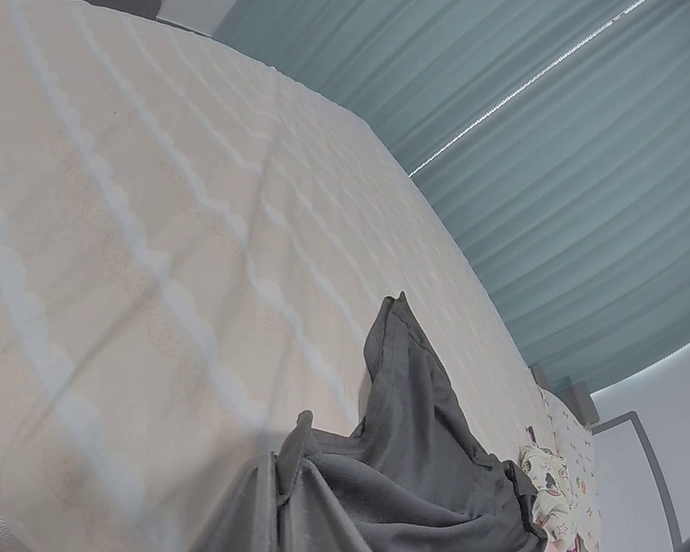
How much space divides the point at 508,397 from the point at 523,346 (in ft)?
3.933

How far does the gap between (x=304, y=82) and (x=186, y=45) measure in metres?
1.506

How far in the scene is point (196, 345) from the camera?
14.8 centimetres

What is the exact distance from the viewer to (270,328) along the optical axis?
0.200 metres

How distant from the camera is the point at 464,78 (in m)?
1.403

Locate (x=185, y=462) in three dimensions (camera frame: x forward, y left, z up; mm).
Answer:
(110, 70, -86)

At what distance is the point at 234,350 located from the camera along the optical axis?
167 mm

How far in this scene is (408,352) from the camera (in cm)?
32.6

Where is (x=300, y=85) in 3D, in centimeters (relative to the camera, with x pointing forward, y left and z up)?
(79.6, 10.5, 54.7)

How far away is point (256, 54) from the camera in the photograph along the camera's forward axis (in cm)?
168.0

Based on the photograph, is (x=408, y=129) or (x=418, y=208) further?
(x=408, y=129)

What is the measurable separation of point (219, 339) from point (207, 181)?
14.0 centimetres

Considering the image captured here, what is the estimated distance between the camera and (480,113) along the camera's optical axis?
143.6 cm

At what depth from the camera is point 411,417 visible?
11.02 inches

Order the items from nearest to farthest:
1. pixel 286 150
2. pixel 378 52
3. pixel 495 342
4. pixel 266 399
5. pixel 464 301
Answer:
pixel 266 399, pixel 286 150, pixel 464 301, pixel 495 342, pixel 378 52

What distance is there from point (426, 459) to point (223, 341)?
21.7 centimetres

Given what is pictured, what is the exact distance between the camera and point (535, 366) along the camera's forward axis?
1725 mm

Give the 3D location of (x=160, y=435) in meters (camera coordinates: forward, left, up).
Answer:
(0.108, 0.081, -0.072)

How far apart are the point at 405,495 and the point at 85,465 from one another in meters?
0.198

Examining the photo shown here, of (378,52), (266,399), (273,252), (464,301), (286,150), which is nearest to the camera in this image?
(266,399)

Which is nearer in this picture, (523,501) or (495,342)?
(523,501)

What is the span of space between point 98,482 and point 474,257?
5.894ft
